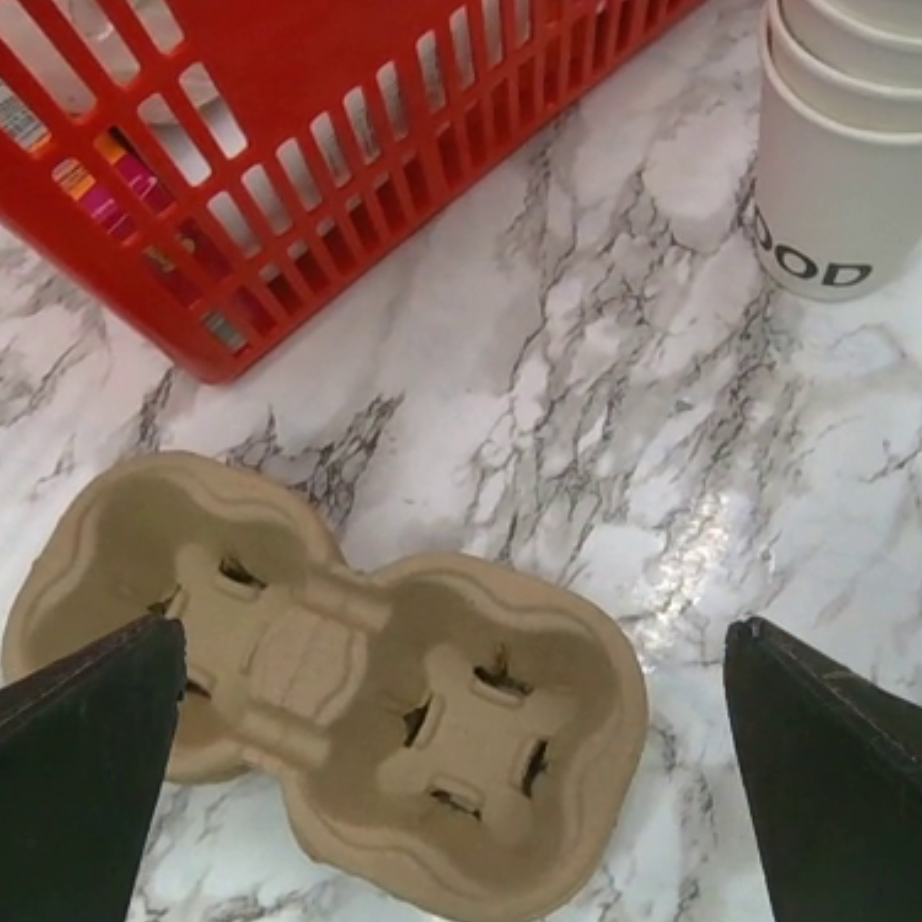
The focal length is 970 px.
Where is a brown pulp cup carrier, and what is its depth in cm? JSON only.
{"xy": [443, 709], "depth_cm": 34.2}
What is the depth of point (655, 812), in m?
0.345
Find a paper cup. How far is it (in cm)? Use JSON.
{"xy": [847, 197], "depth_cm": 32.8}
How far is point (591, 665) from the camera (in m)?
0.311
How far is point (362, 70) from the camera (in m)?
0.323
